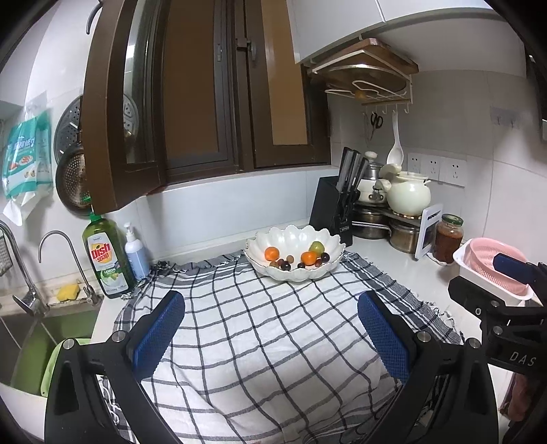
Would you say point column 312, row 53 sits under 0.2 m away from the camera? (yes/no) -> no
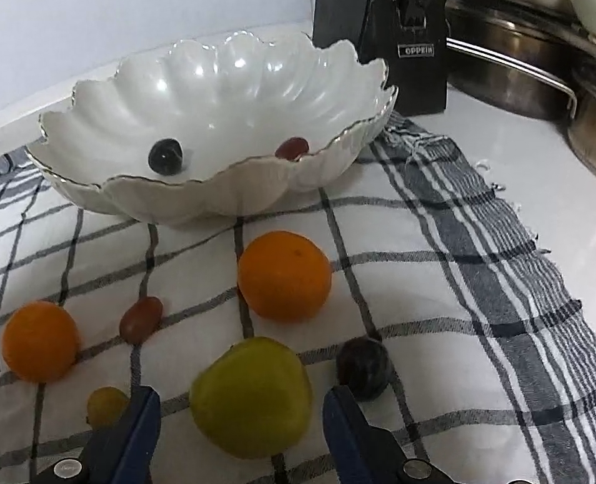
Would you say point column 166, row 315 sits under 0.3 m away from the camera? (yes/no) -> yes
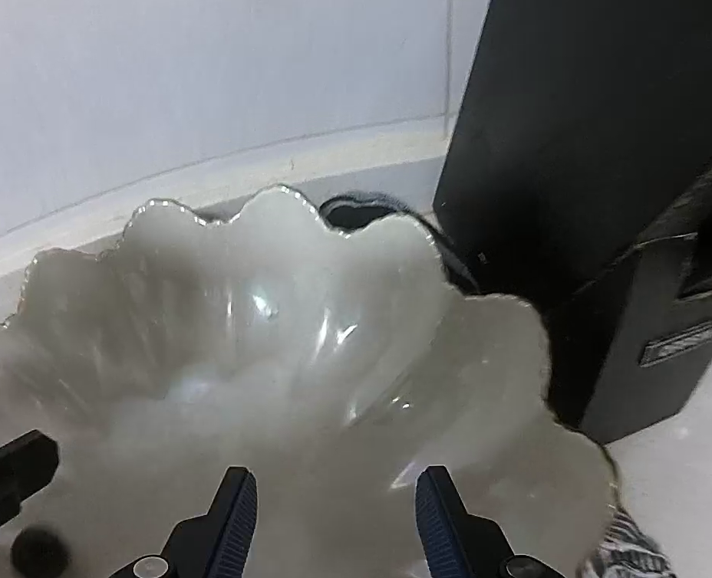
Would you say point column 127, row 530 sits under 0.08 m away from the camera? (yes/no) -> no
